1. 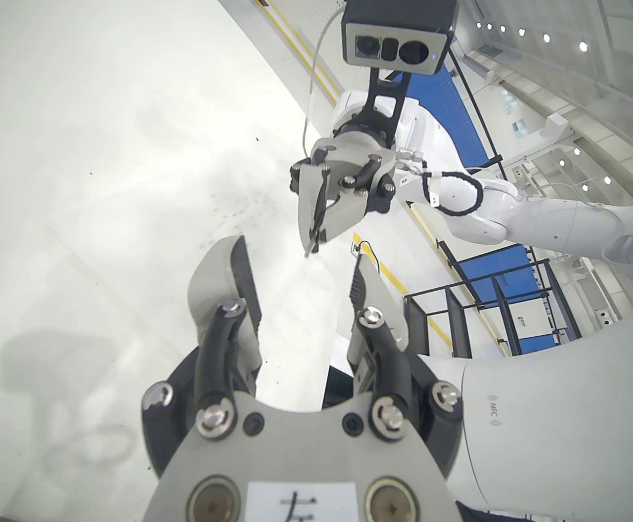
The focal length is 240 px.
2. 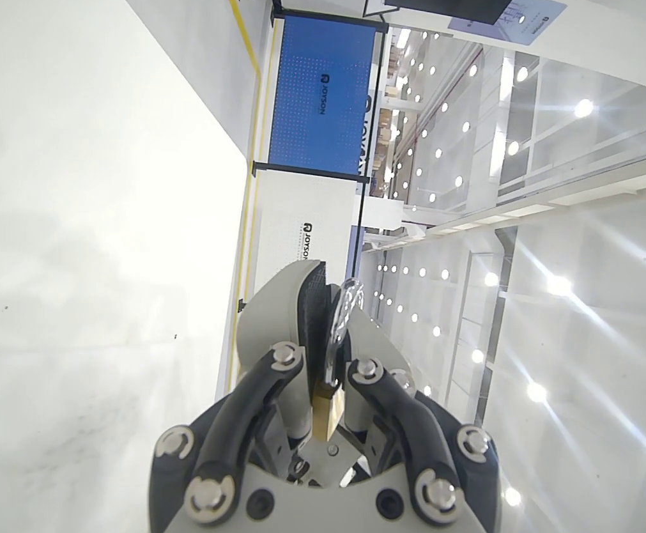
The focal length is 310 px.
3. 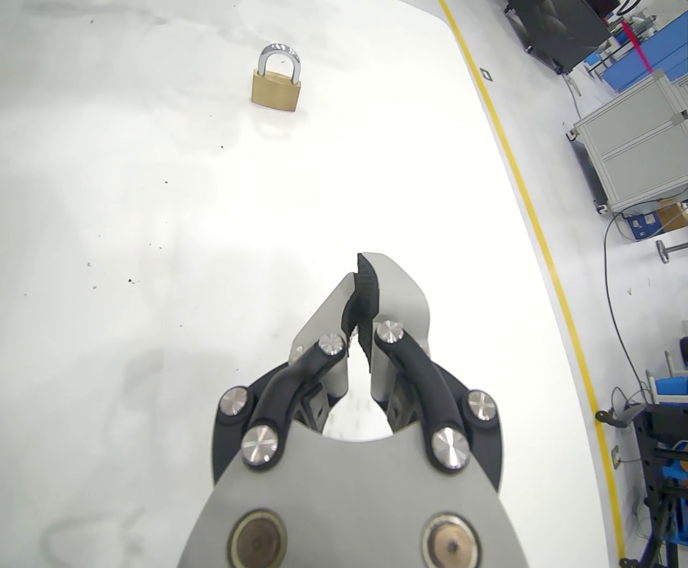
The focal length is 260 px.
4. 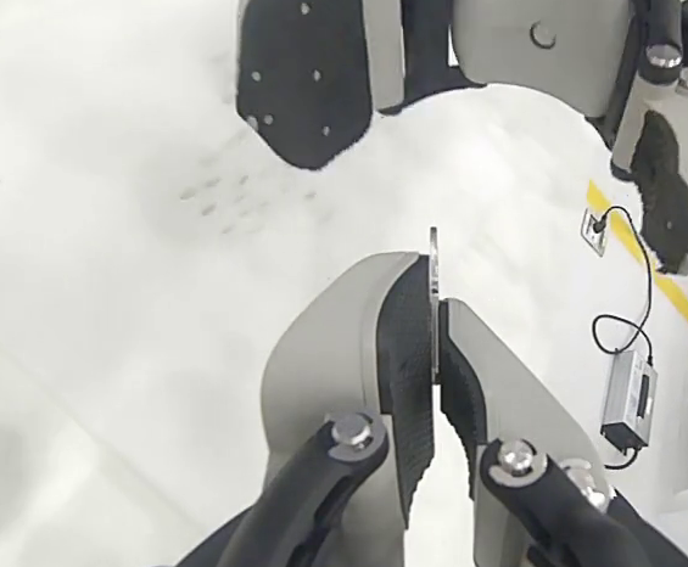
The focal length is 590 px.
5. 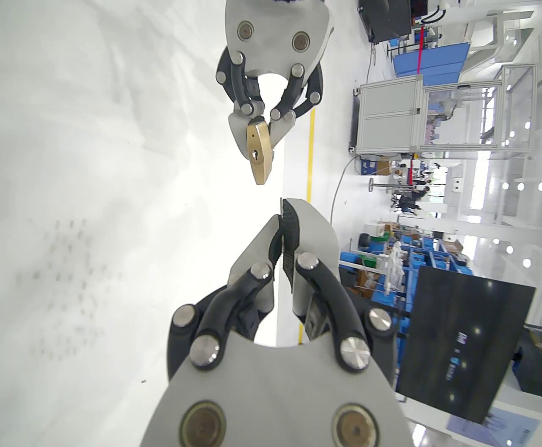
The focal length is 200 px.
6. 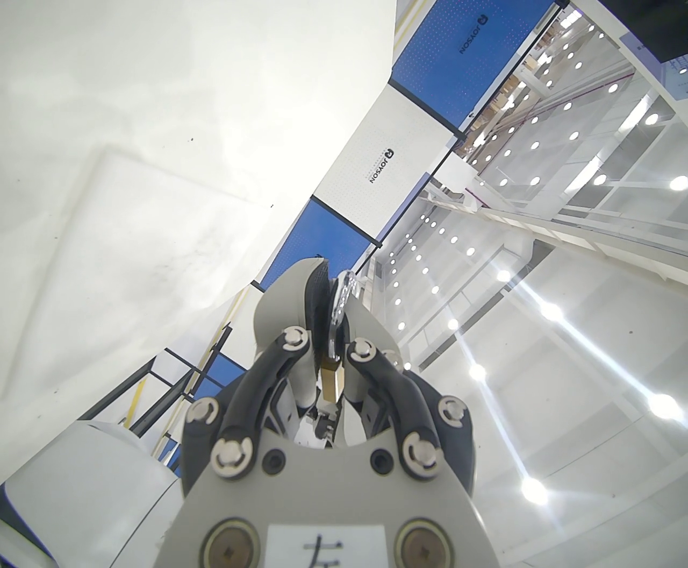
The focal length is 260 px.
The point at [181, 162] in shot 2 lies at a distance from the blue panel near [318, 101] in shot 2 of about 124.8 in.
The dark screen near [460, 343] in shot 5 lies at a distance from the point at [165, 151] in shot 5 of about 100.5 in.
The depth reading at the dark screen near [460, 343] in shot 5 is 64.3 in.
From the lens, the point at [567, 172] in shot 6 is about 241.1 in away.
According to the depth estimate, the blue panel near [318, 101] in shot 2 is 124.3 in from the camera.
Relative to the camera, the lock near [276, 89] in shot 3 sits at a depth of 9.9 in.
